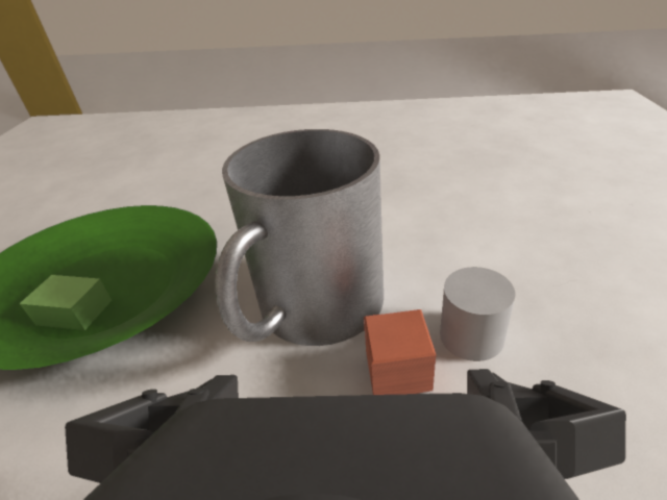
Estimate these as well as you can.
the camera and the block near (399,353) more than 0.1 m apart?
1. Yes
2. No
1
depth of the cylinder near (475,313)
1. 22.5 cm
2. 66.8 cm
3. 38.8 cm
1
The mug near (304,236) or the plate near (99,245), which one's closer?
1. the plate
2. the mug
2
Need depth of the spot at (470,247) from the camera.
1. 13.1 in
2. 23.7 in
1
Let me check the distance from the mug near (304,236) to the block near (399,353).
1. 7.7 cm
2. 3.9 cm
1
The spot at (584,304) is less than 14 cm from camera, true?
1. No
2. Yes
1
